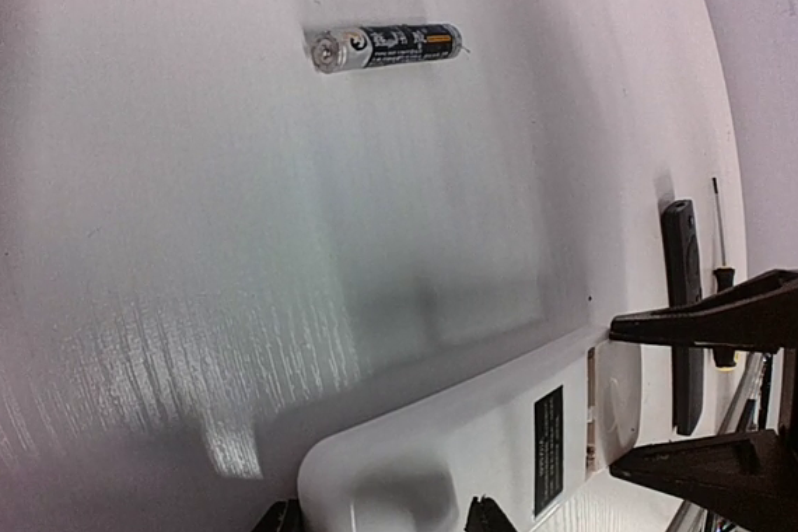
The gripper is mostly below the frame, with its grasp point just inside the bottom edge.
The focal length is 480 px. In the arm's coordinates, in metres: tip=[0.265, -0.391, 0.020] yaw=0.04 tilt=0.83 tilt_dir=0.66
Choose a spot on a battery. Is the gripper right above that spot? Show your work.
Battery: pixel (382, 48)
Spot straight below the gripper: (382, 525)
Offset right in the image ≈ 0.003 m
Offset up in the image ≈ 0.105 m
Image right, in the arm's axes = (cos(yaw), sin(yaw)) = (cos(0.04), sin(0.04)) = (0.999, 0.040)
Image up, in the arm's axes = (-sin(yaw), cos(yaw)) = (-0.040, 0.999)
Move = offset right × image right + offset up × image up = 0.003 × (0.999, 0.040) + 0.105 × (-0.040, 0.999) = (-0.001, 0.105) m
Target = tip + move = (0.265, -0.391) + (-0.001, 0.105) = (0.264, -0.286) m
Distance to move = √((-0.001)² + 0.105²) = 0.105 m
Lined up (within 0.02 m)? 0.105 ≥ 0.02, so no
